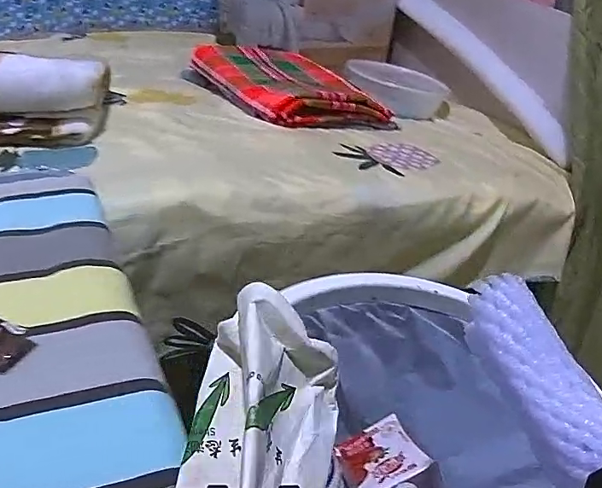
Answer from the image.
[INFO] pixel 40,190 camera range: 0.36m
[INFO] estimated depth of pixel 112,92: 0.86m
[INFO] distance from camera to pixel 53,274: 0.28m
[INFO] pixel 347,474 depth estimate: 0.30m
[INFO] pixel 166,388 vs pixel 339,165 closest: Pixel 166,388
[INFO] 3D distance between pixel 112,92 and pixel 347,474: 0.79m
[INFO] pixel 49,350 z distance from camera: 0.23m
